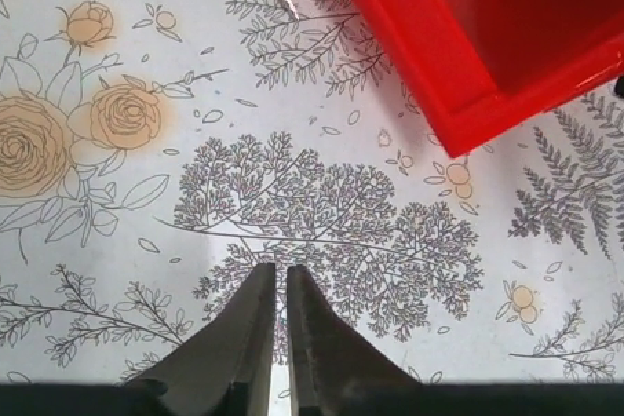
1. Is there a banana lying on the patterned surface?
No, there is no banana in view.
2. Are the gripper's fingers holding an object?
Empty, holding nothing
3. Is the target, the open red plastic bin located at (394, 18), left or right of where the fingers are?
right
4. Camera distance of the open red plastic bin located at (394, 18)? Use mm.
roughly 235 millimetres
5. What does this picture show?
A dark two-fingered gripper points over a white surface printed with flowers and leafy branches, with part of a red plastic container at the upper right.
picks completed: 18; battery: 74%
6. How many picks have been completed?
18 picks have been completed.
